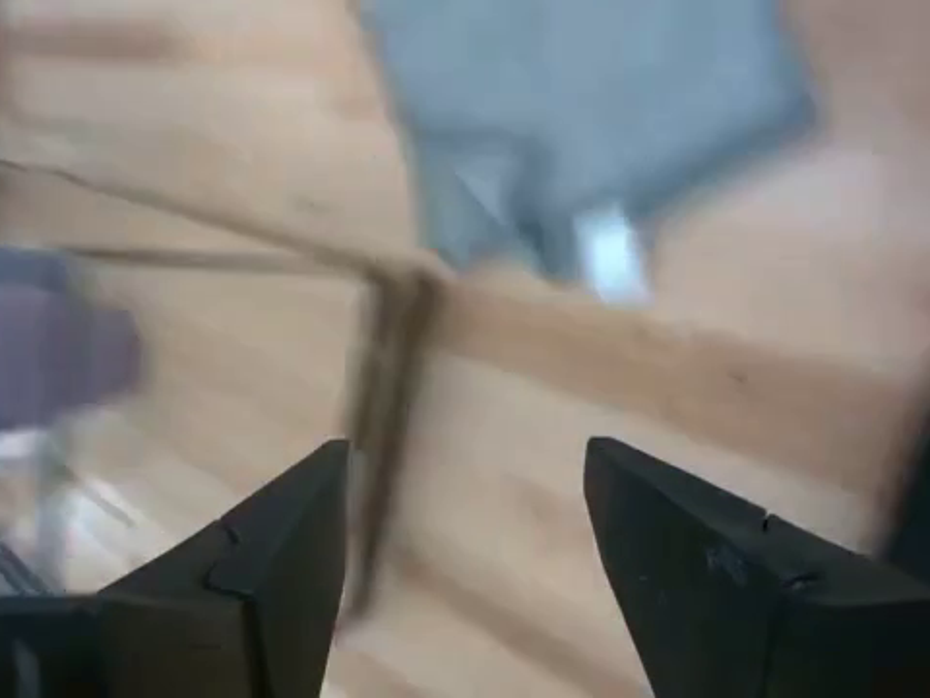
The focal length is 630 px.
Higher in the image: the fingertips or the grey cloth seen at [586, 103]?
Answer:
the grey cloth seen at [586, 103]
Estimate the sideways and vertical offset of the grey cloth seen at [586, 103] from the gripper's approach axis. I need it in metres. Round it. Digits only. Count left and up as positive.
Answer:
-0.06, 0.06
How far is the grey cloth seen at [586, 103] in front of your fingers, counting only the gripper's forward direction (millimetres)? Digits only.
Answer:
191
